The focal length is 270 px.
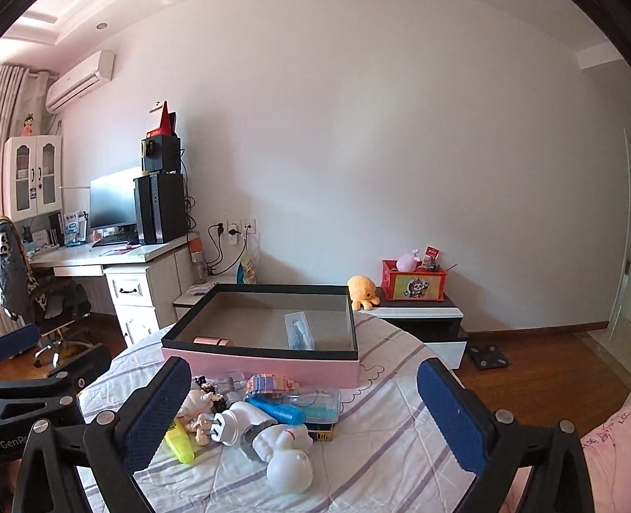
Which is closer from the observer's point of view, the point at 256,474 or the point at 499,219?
the point at 256,474

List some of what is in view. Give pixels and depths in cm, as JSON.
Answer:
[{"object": "white figurine", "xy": [288, 455], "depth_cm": 18.4}, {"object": "yellow plush", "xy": [362, 292], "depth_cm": 127.2}, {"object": "red toy crate", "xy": [413, 284], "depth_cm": 133.5}]

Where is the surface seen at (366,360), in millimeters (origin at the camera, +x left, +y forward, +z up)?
(-79, 388, -157)

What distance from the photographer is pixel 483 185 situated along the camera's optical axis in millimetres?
1391

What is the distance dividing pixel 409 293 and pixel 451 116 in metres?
1.089

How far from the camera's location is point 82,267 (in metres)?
1.053

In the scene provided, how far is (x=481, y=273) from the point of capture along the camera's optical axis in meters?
1.508

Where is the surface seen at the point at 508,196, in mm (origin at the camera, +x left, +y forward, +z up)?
(-1232, 1387, 414)

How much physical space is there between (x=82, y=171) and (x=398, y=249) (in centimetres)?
241.0

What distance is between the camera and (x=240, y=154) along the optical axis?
143.8cm

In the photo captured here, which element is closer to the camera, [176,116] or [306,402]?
[306,402]

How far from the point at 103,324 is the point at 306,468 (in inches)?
93.73

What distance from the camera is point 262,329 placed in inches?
18.66

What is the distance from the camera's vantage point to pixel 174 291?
1269 mm

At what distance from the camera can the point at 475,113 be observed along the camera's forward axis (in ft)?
4.245

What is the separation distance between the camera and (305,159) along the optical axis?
4.696 feet

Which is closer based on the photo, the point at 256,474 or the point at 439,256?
the point at 256,474

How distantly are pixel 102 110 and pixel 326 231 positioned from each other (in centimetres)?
198.3
